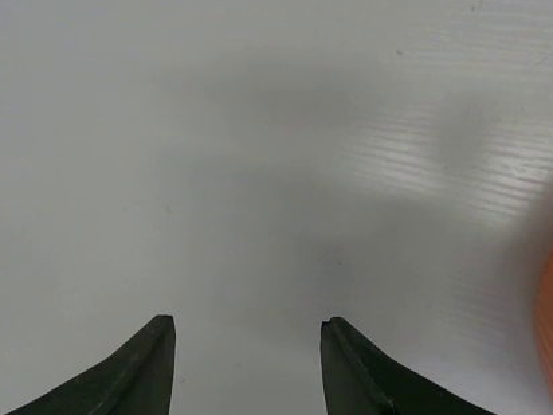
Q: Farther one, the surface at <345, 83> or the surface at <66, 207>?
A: surface at <66, 207>
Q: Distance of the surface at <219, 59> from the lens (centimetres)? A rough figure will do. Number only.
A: 30
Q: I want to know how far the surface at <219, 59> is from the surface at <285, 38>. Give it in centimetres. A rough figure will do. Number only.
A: 4
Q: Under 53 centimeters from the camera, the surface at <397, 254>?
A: Yes.
